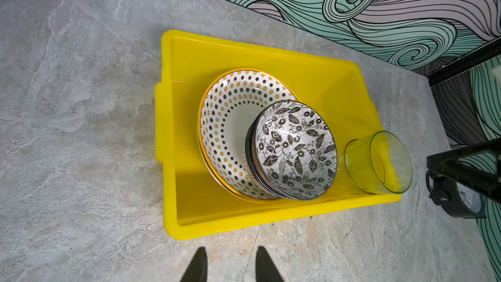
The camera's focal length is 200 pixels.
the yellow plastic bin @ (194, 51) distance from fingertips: 27 cm
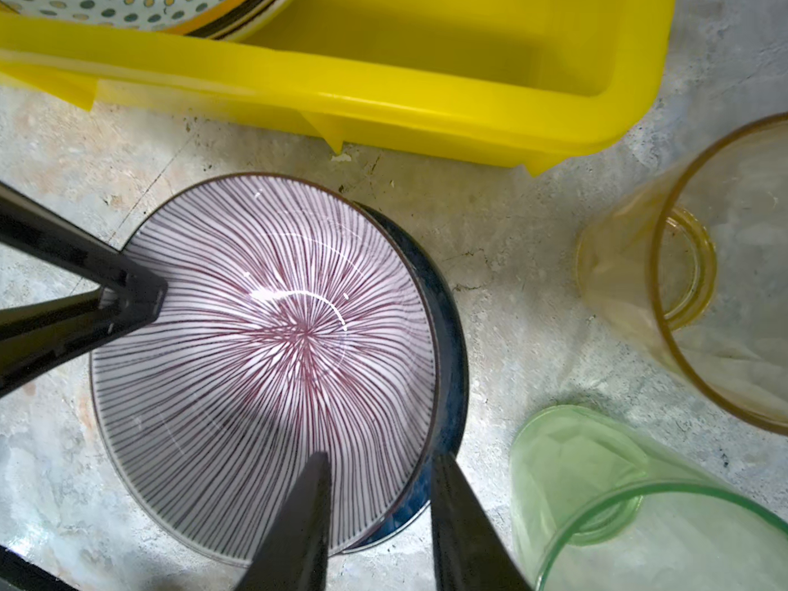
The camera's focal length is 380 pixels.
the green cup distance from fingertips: 18 cm
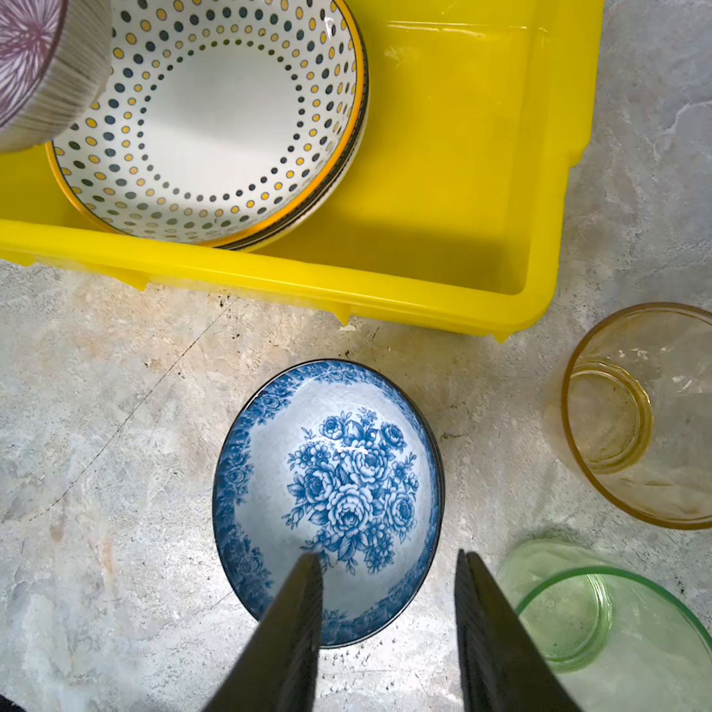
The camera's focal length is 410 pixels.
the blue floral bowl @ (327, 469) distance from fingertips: 15 cm
